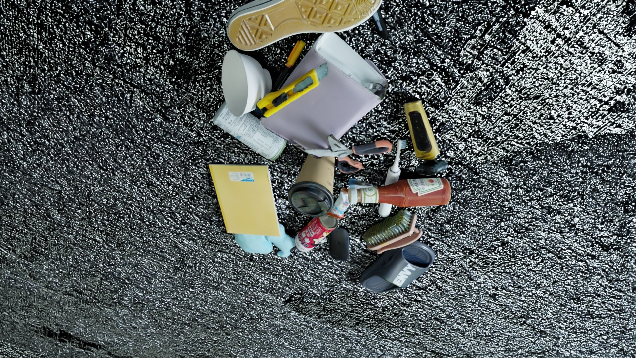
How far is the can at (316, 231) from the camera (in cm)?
112.2
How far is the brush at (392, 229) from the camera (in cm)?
107.1
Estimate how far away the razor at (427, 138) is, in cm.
85.5
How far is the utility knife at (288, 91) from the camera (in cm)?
75.0
